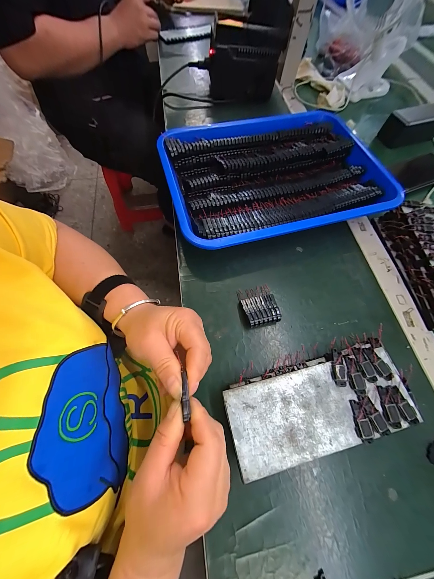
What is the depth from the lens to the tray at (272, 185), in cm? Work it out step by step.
Edge pixels: (175, 218), (389, 171)
Real size across the view ≈ 37.9 cm
Apparent size = √((389 − 175)² + (218 − 171)²) = 219 px
Focal length ≈ 210 px
Depth = focal length × real size ÷ apparent size = 210 × 37.9 ÷ 219 = 36.3 cm
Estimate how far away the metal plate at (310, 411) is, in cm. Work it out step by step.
Edge pixels: (232, 438), (403, 379)
Real size across the view ≈ 19.0 cm
Apparent size = √((403 − 232)² + (438 − 379)²) = 181 px
Depth = focal length × real size ÷ apparent size = 210 × 19.0 ÷ 181 = 22.0 cm
